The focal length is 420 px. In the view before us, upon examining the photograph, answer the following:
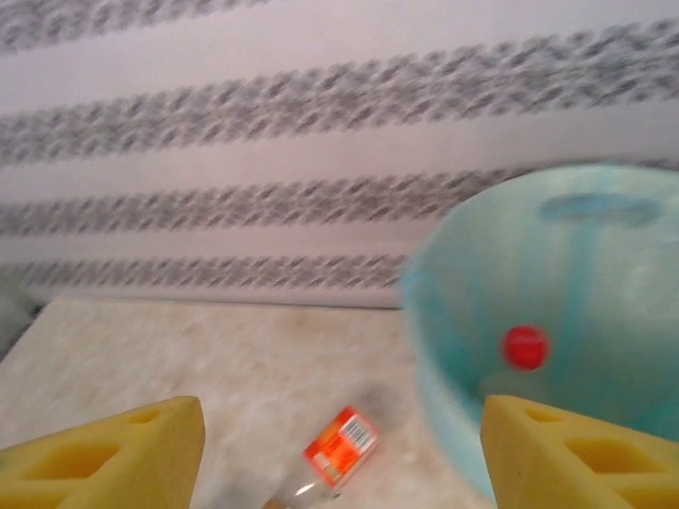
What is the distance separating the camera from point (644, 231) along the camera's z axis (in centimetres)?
34.2

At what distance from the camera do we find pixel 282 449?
1.754 ft

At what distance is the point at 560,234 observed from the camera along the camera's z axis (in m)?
0.37

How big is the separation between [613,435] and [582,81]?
39.8 cm

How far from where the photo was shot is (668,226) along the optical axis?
0.33 meters

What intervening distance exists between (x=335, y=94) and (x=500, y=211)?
204 millimetres

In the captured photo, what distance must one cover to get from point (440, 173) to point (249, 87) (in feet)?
0.75

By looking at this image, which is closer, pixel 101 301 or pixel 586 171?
pixel 586 171

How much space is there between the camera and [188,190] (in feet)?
1.84

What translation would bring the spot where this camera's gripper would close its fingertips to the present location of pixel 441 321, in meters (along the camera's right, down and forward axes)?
(0.076, 0.012, 0.219)

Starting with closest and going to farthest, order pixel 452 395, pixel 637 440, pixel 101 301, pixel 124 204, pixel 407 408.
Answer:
pixel 637 440 → pixel 452 395 → pixel 407 408 → pixel 124 204 → pixel 101 301

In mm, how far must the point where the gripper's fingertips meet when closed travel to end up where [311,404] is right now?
505

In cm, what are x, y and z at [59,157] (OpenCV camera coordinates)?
(-37.9, -13.8, 55.9)

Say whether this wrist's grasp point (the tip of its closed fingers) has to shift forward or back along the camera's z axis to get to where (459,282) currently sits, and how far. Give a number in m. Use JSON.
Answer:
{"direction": "forward", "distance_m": 0.248}

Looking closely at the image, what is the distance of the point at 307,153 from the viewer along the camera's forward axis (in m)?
0.49

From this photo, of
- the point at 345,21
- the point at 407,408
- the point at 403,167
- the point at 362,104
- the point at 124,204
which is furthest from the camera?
the point at 124,204

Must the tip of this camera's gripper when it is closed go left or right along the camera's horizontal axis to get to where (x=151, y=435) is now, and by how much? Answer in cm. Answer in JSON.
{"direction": "left", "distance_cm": 3.3}

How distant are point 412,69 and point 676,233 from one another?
26.3 cm

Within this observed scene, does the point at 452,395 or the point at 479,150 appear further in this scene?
the point at 479,150

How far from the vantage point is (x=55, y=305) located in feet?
2.72

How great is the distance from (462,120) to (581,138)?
4.70 inches

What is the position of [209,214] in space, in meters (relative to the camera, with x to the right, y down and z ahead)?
(-0.184, -0.063, 0.590)

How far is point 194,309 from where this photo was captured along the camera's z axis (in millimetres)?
741

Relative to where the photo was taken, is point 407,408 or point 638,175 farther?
point 407,408

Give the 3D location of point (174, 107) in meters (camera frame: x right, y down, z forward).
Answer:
(-0.188, -0.172, 0.472)

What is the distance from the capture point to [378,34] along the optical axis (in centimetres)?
37.7
